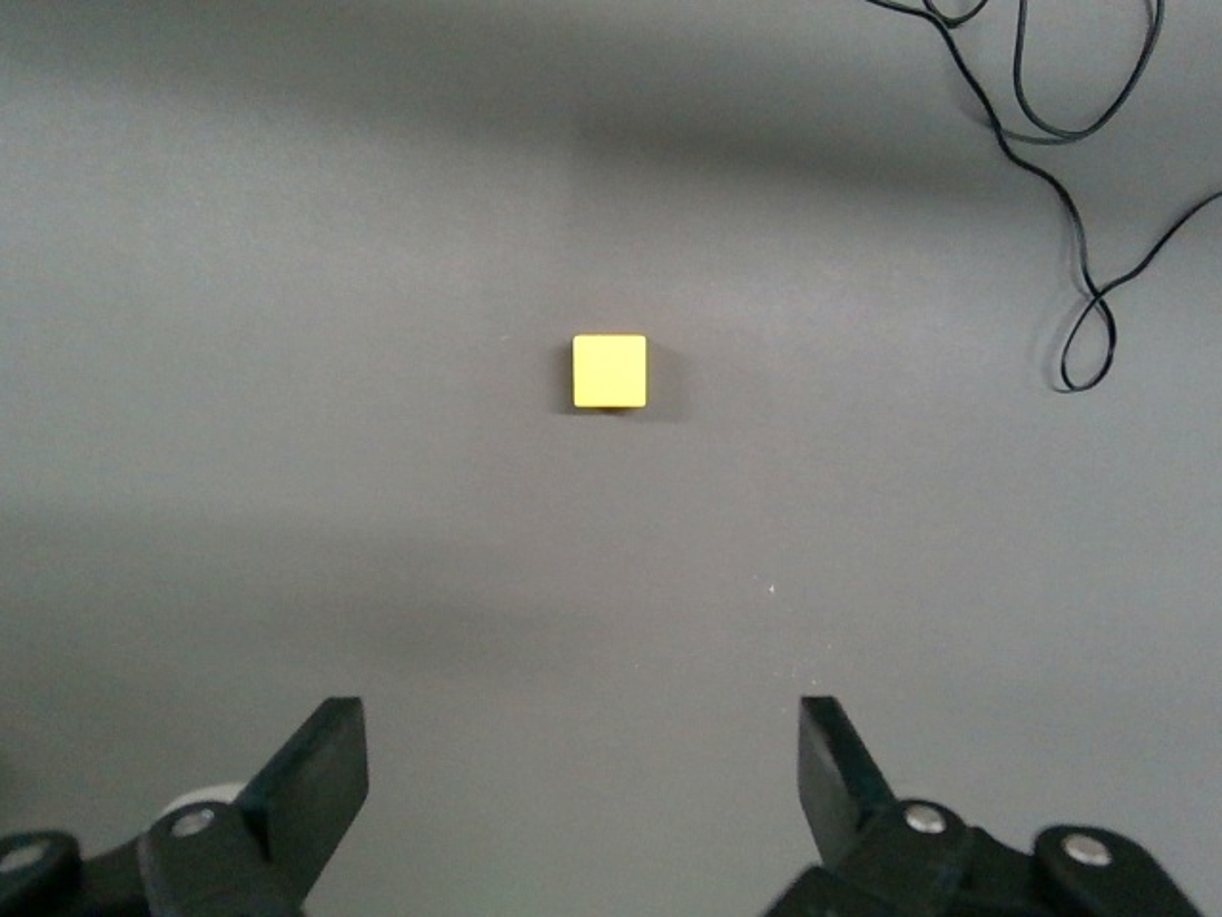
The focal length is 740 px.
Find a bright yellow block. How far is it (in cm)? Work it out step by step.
Pixel: (608, 362)
Opposite edges: (573, 371), (646, 371)
Apparent size = 646 - 573 = 73 px
Physical size ≈ 5.1 cm
Distance from the camera = focal length × physical size / apparent size = 740 × 5.1 / 73 = 51.7 cm
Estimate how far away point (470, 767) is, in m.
0.615
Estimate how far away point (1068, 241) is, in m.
0.550
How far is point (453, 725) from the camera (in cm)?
61.0
